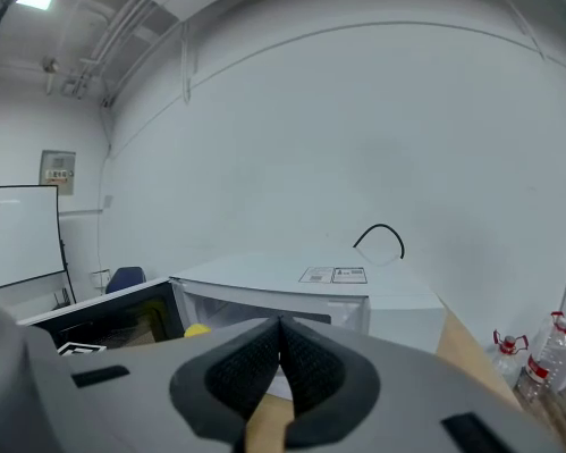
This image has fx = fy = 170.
[request] For this image, determine the depth of the spot at pixel (313,85). Report lengths in cm. Round it. Don't use digits.
[reply] sixty-six centimetres
[request] For this image, determine the depth of the spot at pixel (332,179). Report lengths in cm. Round it. Don't use digits.
[reply] sixty-seven centimetres
[request] For this image, determine the depth of the spot at pixel (141,307). Report lengths in cm. Round it. Don't use digits.
[reply] twenty-two centimetres
[request] For this image, determine the depth of the spot at pixel (287,273). Report lengths in cm. Round it. Don't use digits.
[reply] twenty-seven centimetres
[request] For this image, determine the depth of the spot at pixel (303,202). Report lengths in cm. Round it. Don't use digits.
[reply] seventy-two centimetres
[request] For this image, determine the depth of the spot at pixel (205,90). Report lengths in cm. Round it. Don't use digits.
[reply] eighty-nine centimetres
[request] What is the true 3D distance from the spot at pixel (287,273) to the spot at pixel (141,307) (cm)? Round it. Don't use digits.
[reply] twenty-six centimetres
[request] Depth estimate for the spot at pixel (364,279), please. Report lengths in cm. Round it. Don't use digits.
[reply] twenty-one centimetres
